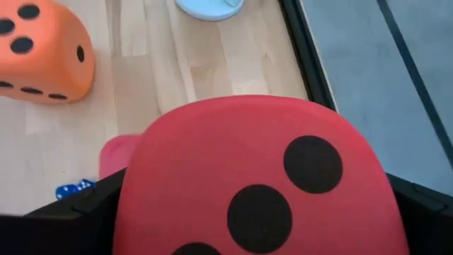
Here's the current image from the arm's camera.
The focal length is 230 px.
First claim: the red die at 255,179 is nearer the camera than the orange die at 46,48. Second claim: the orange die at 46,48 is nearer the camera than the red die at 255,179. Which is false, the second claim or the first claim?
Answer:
The second claim
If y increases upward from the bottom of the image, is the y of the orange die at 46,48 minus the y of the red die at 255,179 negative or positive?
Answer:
Positive
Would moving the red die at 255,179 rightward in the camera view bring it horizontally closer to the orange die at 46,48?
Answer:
No
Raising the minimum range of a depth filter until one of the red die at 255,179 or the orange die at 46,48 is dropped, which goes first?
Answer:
The red die
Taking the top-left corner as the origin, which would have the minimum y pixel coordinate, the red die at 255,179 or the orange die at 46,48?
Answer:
The orange die
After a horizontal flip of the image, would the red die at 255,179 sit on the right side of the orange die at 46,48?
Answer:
No
